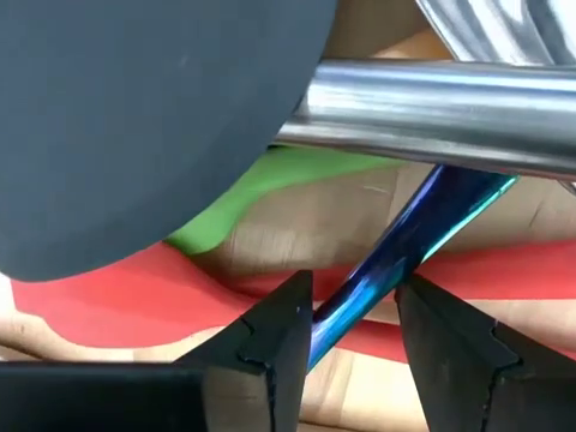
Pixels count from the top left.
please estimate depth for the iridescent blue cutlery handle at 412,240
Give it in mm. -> Approximately 88 millimetres
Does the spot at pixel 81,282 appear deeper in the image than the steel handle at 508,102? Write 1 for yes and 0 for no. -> 1
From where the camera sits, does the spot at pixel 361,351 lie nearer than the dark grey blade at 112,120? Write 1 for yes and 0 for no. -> 0
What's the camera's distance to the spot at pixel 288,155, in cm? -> Approximately 9.5 centimetres
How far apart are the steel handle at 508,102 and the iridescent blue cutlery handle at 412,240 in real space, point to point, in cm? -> Approximately 4.1 centimetres
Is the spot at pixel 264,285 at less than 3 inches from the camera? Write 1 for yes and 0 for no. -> 0
